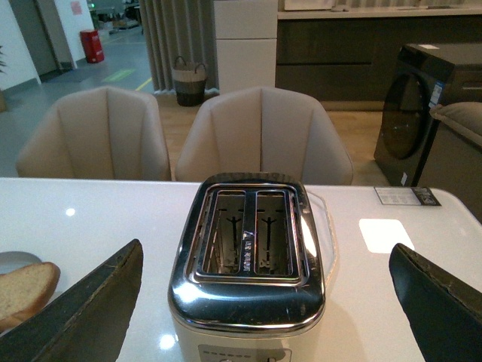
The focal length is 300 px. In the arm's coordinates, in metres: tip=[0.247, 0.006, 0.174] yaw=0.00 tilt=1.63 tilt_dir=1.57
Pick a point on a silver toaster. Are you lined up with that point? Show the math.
Silver toaster: at (248, 256)
Going straight down, the gripper lands: below the image
Offset right in the image: about -0.004 m
Offset up in the image: about 0.166 m
Image right, in the arm's axes = (cos(yaw), sin(yaw)) = (cos(0.00), sin(0.00)) = (1.000, 0.000)
Image up, in the arm's axes = (-sin(yaw), cos(yaw)) = (0.000, 1.000)
Move = offset right * image right + offset up * image up = -0.004 * (1.000, 0.000) + 0.166 * (0.000, 1.000) = (-0.004, 0.166) m
Goal = tip + move = (0.247, 0.006) + (-0.004, 0.166) = (0.243, 0.172) m
Distance to move = sqrt((-0.004)^2 + 0.166^2) = 0.166 m
Lined up (within 0.02 m)? 0.166 >= 0.02, so no
